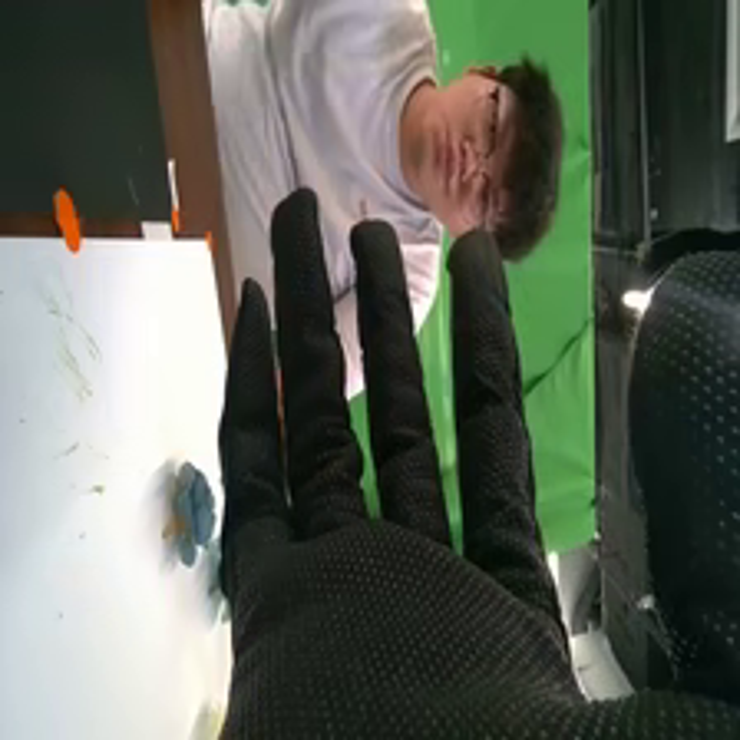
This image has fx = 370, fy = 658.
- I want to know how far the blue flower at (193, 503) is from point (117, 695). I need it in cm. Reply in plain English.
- Point (117, 695) lies at a distance from the blue flower at (193, 503) of about 9.4 centimetres.
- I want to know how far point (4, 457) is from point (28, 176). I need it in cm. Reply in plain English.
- Point (28, 176) lies at a distance from point (4, 457) of about 8.0 centimetres.
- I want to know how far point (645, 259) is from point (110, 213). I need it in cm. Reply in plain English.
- Point (110, 213) lies at a distance from point (645, 259) of about 227.8 centimetres.
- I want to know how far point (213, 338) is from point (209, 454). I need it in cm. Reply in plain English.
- Point (209, 454) lies at a distance from point (213, 338) of about 6.7 centimetres.
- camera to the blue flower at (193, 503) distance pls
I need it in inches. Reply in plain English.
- The z-distance from the camera to the blue flower at (193, 503) is 11.7 inches.
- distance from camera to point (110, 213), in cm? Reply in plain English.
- The depth of point (110, 213) is 24.3 centimetres.
